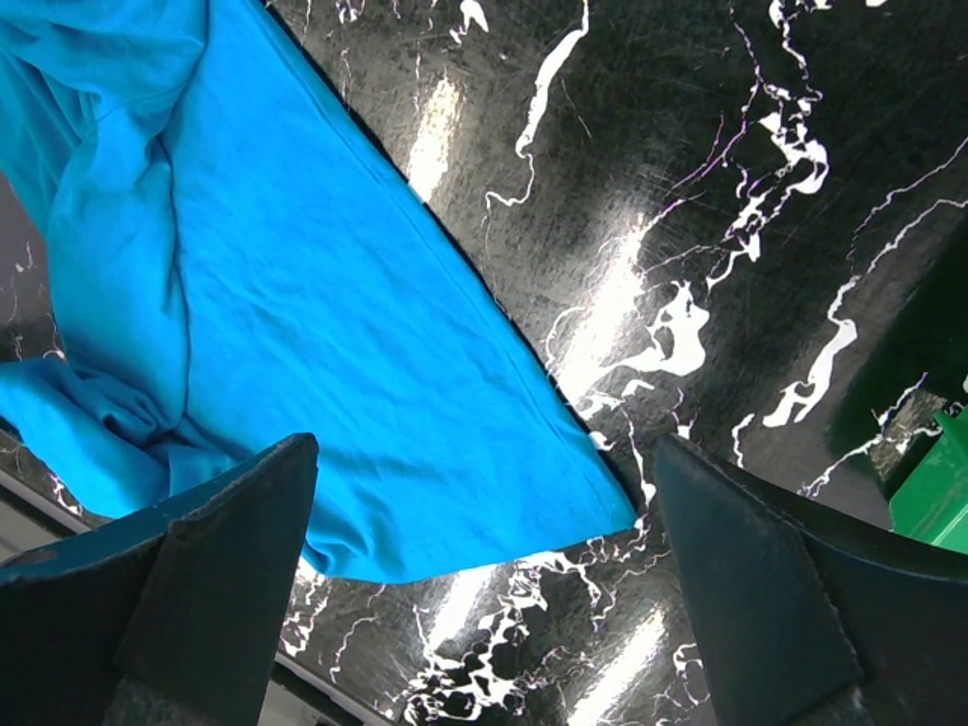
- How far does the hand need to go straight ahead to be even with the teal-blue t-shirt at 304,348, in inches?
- around 5 inches
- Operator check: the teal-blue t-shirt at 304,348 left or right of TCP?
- left
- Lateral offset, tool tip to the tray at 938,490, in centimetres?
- right: 15 centimetres
